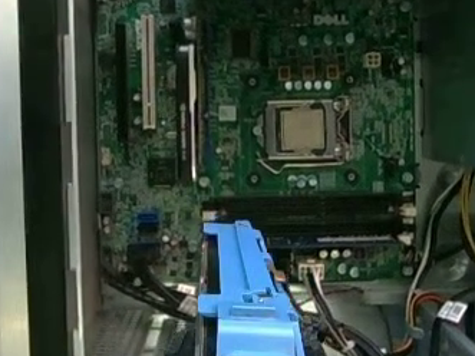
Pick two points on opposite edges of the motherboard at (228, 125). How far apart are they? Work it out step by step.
Actual size: about 24.2 cm
Edges: (99, 125), (414, 125)
Size in the image = 414 - 99 = 315 px
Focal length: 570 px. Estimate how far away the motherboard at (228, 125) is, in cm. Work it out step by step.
Depth = focal length * actual size / size in the image = 570 * 24.2 / 315 = 43.8 cm
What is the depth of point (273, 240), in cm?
42.8
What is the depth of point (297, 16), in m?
0.43
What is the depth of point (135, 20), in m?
0.44
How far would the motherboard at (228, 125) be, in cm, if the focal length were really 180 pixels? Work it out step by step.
Depth = focal length * actual size / size in the image = 180 * 24.2 / 315 = 13.8 cm
